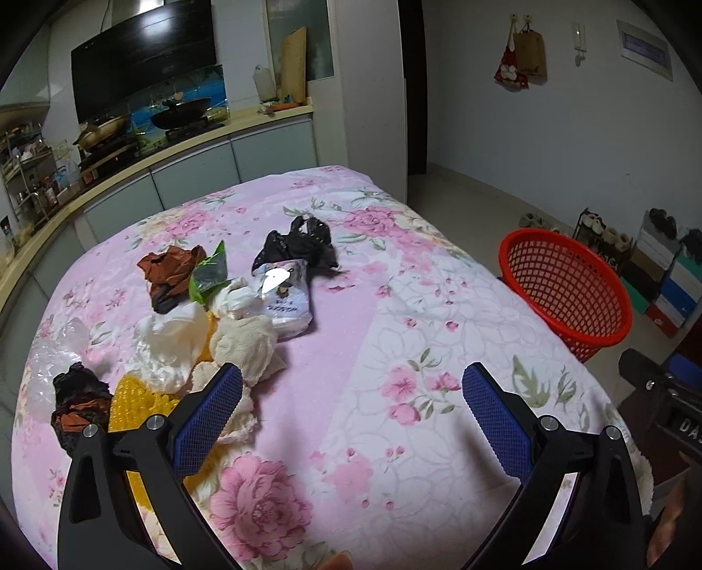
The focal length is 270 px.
(1) Estimate the camera's range to the brown crumpled wrapper at column 169, row 270. Reply in plain English.
Solution: The range from the camera to the brown crumpled wrapper at column 169, row 270 is 21.9 cm.
(2) At what distance from the camera does the cream cloth wad at column 246, row 346 appear? Reply in plain English.
Solution: The range from the camera to the cream cloth wad at column 246, row 346 is 15.1 cm.
(3) Between the kitchen counter at column 145, row 162 and the green wrapper at column 210, row 273, which is at greater depth? Reply in plain English.
Solution: In this photo, of the kitchen counter at column 145, row 162 and the green wrapper at column 210, row 273, the more distant one is the kitchen counter.
(4) Between the cream cloth wad at column 246, row 346 and the white printed packet at column 288, row 298, what's the distance? Reply in plain English.
Solution: The actual distance between the cream cloth wad at column 246, row 346 and the white printed packet at column 288, row 298 is close to 5.7 cm.
(5) Judging by depth only, is pixel column 341, row 413 nearer to the viewer than pixel column 184, row 220?
Solution: Yep
